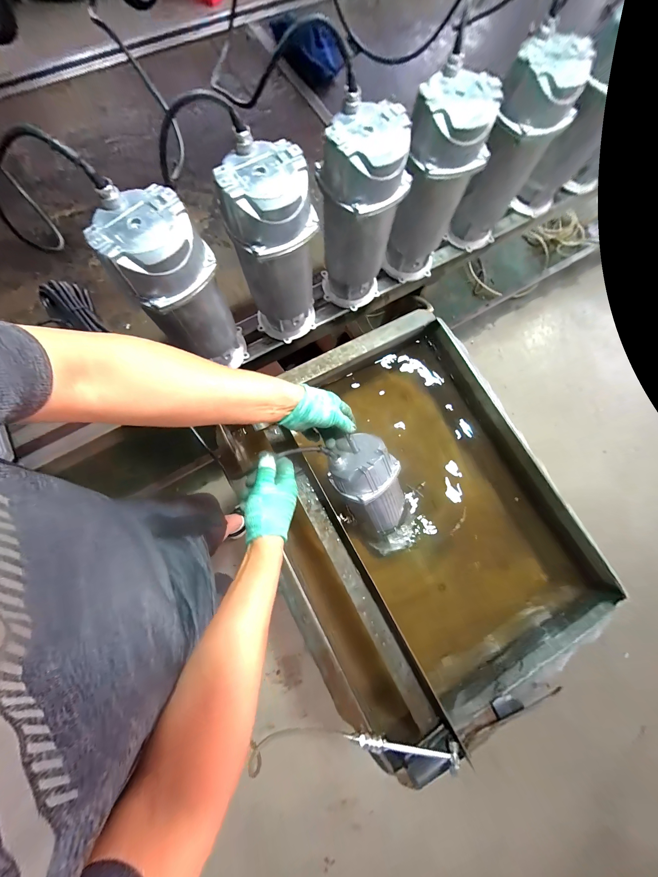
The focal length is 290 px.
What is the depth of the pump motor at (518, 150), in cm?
57.5
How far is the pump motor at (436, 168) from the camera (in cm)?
55.0
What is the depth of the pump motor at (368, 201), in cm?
53.6
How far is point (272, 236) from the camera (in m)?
0.454
